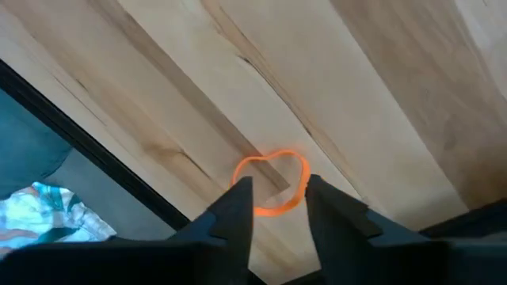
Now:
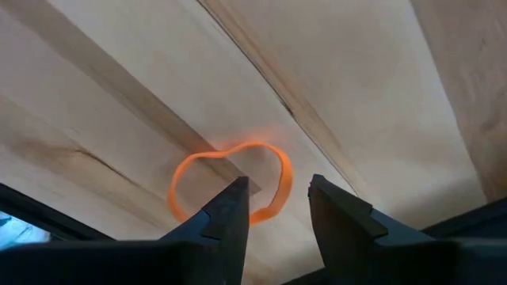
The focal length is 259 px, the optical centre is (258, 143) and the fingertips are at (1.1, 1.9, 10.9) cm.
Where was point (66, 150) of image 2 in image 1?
[172, 151]
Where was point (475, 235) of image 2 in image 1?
[465, 235]
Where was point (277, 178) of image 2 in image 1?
[300, 177]
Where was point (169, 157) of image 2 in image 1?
[233, 159]
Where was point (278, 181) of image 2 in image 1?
[300, 179]
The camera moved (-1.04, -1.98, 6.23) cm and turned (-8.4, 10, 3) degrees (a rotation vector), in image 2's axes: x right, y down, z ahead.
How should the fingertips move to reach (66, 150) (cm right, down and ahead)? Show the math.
Same point in image 1: (172, 151)
Lens distortion: small
Without the rotation = (172, 151) rotated by (8.4, -10, -3) degrees = (117, 118)
Parallax in x = 117 − 66 = 51 px
Pixels from centre = 117 − 258 = -141 px
Depth = (focal length × move right − pixels from centre × move ahead) ÷ parallax = (259 × (-1.04) − (-141) × 6.23) ÷ 51 = (-269.36 − (-878.43)) ÷ 51 = 609.07 ÷ 51 = 11.9 cm
Right of the camera ≈ -9.0 cm
Down from the camera ≈ 0.4 cm
Offset = (right, down, depth) − fingertips = (-9.0, 0.4, 11.9) − (1.1, 1.9, 10.9) = (-10.1, -1.5, 1.0) cm
Between the fingers? no
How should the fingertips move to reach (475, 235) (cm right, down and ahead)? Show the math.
Same point in image 1: (465, 235)
Lens distortion: small
Without the rotation = (465, 235) rotated by (8.4, -10, -3) degrees = (397, 178)
Parallax in x = 397 − 475 = -78 px
Pixels from centre = 397 − 258 = 139 px
Depth = (focal length × move right − pixels from centre × move ahead) ÷ parallax = (259 × (-1.04) − 139 × 6.23) ÷ (-78) = (-269.36 − 865.97) ÷ (-78) = -1135.33 ÷ (-78) = 14.6 cm
Right of the camera ≈ 12.4 cm
Down from the camera ≈ 5.3 cm
Offset = (right, down, depth) − fingertips = (12.4, 5.3, 14.6) − (1.1, 1.9, 10.9) = (11.3, 3.4, 3.7) cm
Between the fingers? no
